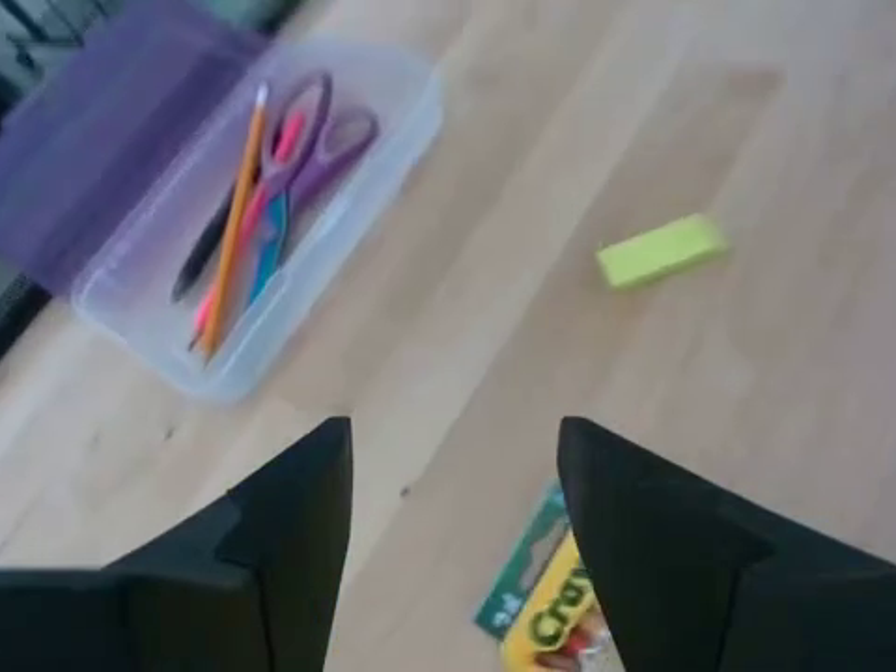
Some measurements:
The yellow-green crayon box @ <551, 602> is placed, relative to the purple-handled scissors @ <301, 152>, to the right in this shot.
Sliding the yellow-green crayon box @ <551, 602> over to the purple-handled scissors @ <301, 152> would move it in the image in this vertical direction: up.
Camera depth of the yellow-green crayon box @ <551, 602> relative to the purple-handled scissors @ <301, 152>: closer.
